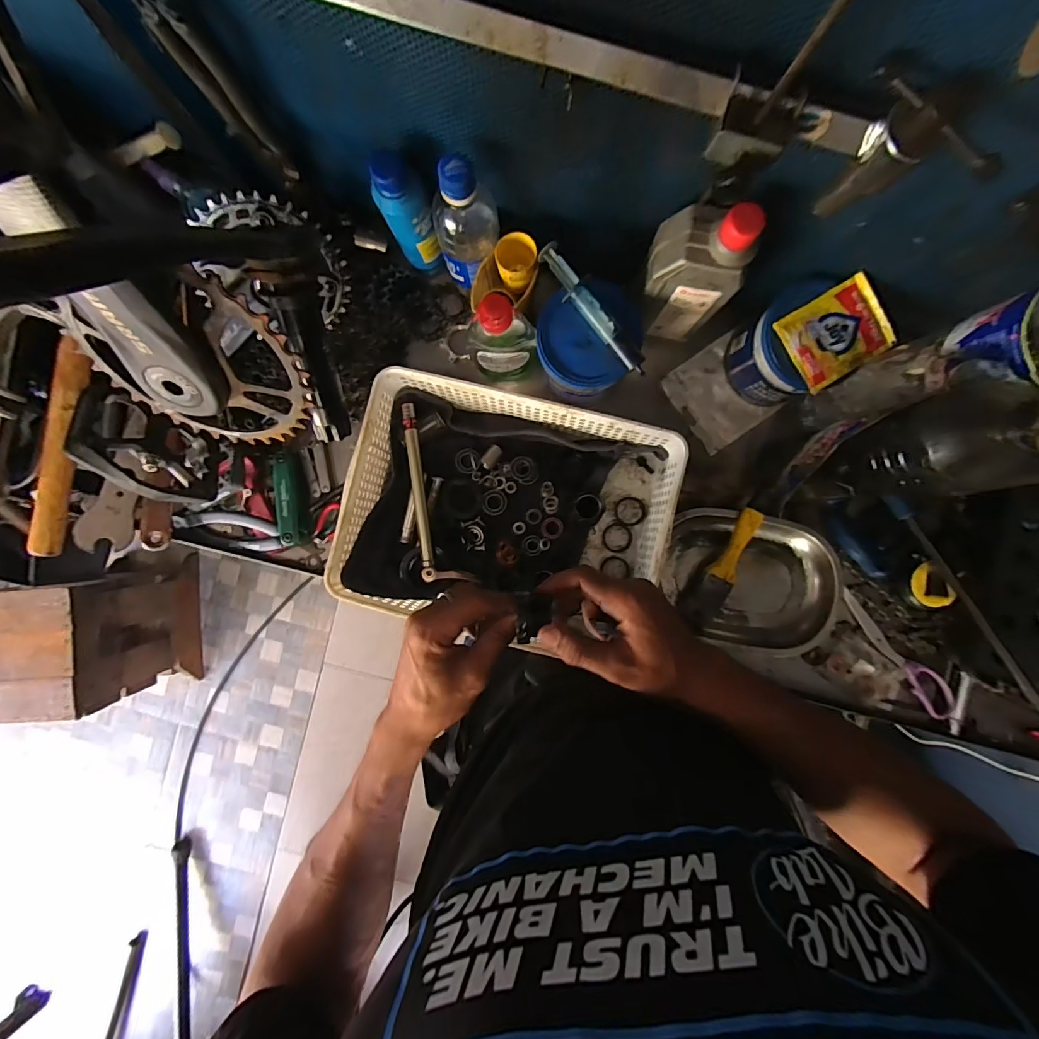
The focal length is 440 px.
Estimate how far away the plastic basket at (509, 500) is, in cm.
47.9
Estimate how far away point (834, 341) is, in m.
0.420
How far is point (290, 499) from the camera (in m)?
0.493
